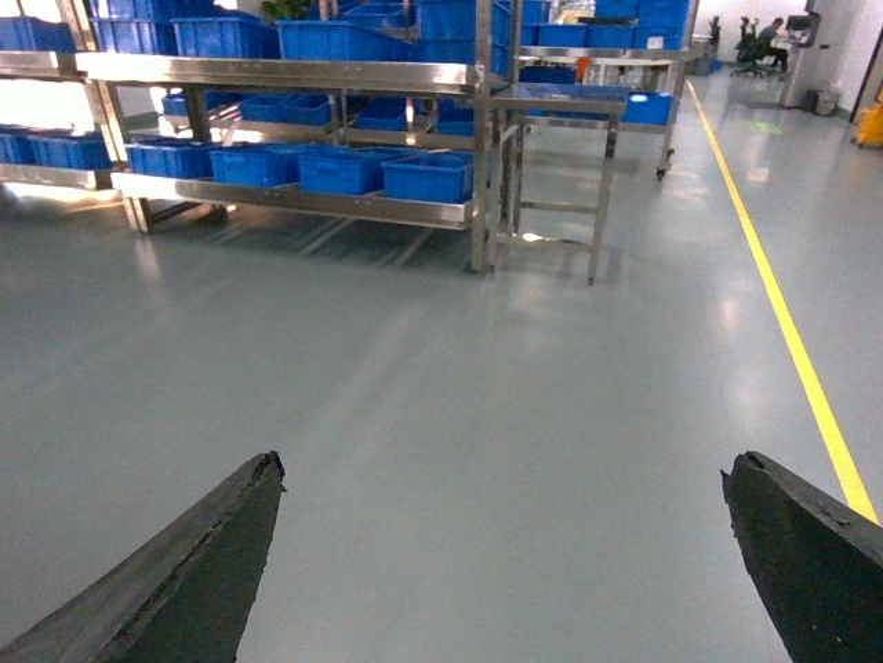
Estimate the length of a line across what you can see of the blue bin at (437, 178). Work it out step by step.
Real size ≈ 38.7 cm
Endpoints: (384, 178), (472, 178)
Size in the image = 472 - 384 = 88 px
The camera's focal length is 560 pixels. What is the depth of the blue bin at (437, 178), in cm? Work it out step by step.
Depth = focal length · real size / size in the image = 560 · 38.7 / 88 = 246.3 cm
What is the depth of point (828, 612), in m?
0.077
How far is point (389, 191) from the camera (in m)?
2.439
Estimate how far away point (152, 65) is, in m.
2.465
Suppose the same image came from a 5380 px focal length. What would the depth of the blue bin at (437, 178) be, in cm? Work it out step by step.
Depth = focal length · real size / size in the image = 5380 · 38.7 / 88 = 2366.0 cm
